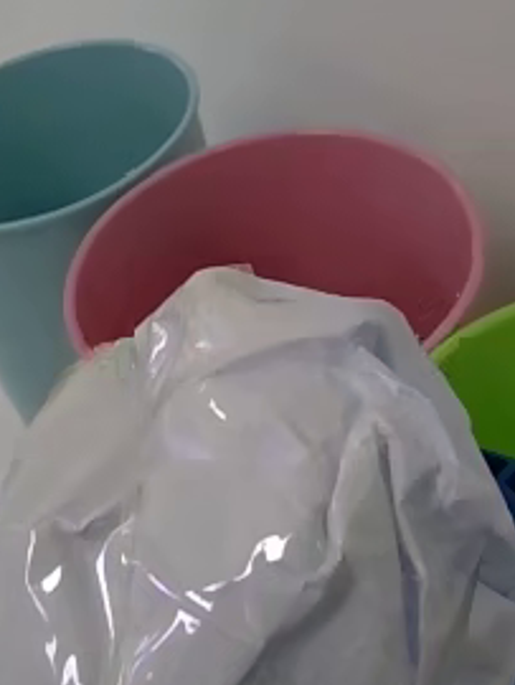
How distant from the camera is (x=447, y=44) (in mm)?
474

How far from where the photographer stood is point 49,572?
9.7 centimetres

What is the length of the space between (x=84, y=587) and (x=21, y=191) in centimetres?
52.5

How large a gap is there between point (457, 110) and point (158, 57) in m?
0.16

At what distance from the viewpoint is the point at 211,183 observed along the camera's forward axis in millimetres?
461

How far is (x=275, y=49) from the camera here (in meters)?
0.58

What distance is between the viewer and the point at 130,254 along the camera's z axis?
449mm

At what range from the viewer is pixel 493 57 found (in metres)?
0.46

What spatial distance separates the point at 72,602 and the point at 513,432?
0.985 feet

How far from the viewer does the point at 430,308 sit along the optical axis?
45.8 centimetres

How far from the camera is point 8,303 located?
0.49 meters

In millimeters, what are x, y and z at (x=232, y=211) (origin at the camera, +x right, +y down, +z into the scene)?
(-12, -63, 472)

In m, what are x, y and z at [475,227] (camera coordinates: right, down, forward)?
(0.084, -0.045, 0.383)

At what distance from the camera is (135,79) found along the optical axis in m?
0.55

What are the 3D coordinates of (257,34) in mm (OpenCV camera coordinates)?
(0, -187, 587)
